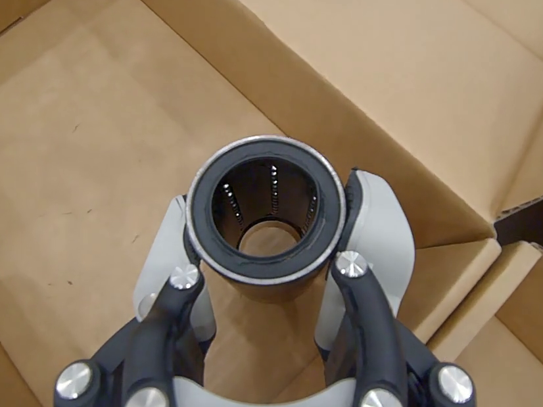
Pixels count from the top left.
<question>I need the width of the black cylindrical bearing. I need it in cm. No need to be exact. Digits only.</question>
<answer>5</answer>
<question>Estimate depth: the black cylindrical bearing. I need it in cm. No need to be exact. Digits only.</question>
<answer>10</answer>
